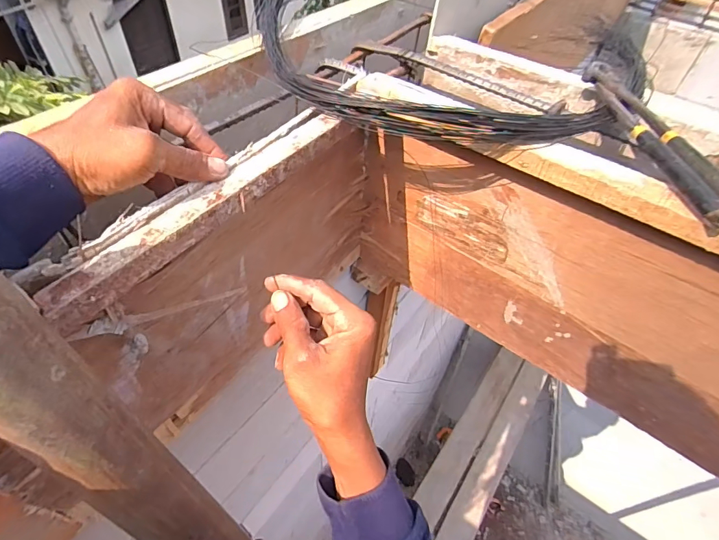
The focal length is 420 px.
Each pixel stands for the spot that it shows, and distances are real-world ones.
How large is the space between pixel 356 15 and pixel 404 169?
0.740 feet

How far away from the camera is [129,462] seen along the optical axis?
0.265 m

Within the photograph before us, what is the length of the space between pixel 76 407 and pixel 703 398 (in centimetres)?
55.2

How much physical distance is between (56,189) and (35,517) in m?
0.304

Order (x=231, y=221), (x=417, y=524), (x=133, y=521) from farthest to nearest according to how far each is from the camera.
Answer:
1. (x=231, y=221)
2. (x=417, y=524)
3. (x=133, y=521)

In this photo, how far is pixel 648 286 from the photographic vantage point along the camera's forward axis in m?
0.397

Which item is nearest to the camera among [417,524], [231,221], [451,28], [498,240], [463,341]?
[417,524]

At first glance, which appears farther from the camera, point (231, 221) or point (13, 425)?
point (231, 221)

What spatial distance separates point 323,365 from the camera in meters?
0.306

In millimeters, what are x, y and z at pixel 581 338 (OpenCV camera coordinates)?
(256, 79, 483)

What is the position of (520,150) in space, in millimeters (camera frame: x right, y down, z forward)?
(143, -105, 371)

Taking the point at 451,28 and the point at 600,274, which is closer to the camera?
the point at 600,274

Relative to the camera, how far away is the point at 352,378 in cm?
30.8

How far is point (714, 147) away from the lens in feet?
1.334

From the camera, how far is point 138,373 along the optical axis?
1.249 feet

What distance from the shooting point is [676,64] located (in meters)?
1.387

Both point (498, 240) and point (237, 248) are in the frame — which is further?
point (498, 240)

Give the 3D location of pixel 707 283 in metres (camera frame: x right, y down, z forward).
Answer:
(0.297, 0.012, 0.359)

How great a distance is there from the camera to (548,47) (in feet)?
2.053

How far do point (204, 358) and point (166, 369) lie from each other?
4.8 centimetres

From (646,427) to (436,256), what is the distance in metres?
0.316

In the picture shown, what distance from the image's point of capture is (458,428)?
7.117 feet

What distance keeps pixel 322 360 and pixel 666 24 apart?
5.458 ft
